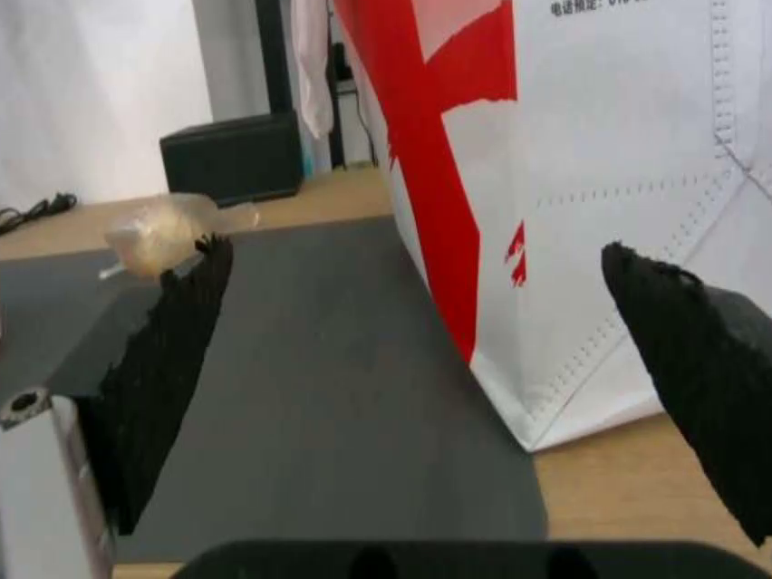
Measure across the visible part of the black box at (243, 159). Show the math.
Actual size ≈ 20.9 cm
Endpoints: (166, 172), (300, 151)
Size in pixels = √((300 - 166)² + (172 - 151)²) = 136 px
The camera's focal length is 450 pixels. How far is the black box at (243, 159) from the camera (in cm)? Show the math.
Depth = focal length × actual size / size in pixels = 450 × 20.9 / 136 = 69.2 cm
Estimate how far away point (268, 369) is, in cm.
32.3
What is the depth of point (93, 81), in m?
0.833
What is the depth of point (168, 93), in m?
0.821
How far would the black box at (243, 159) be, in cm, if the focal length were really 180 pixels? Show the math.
Depth = focal length × actual size / size in pixels = 180 × 20.9 / 136 = 27.7 cm
